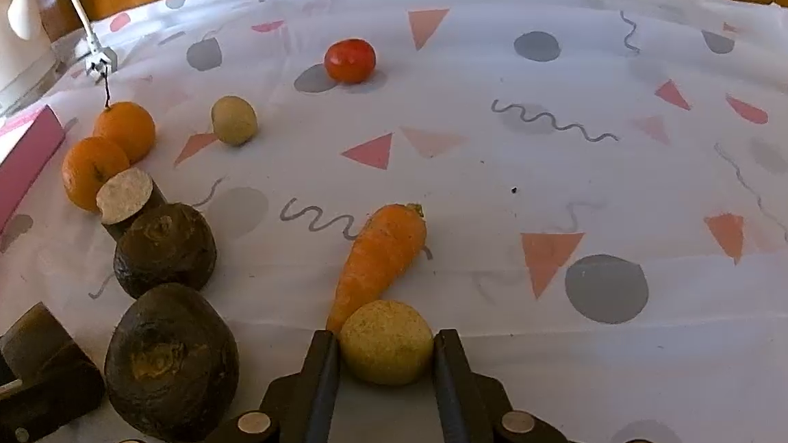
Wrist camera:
If the true camera distance of the small red tomato at (x=350, y=59) were mistakenly recorded as the distance of the carrot, would the recorded value for the carrot be too high or too low?
Answer:
too high
If pixel size alone were used to judge real size, would that method underestimate or overestimate the carrot relative to the small red tomato at (x=350, y=59)?
Answer:
overestimate
If this photo were rotated 180 degrees, which side would the patterned cloth at (x=684, y=232) be on, right or left?
Answer:
left
To put the patterned cloth at (x=684, y=232) at the image centre by turning the camera, should the camera turn right or left?
Answer:
right
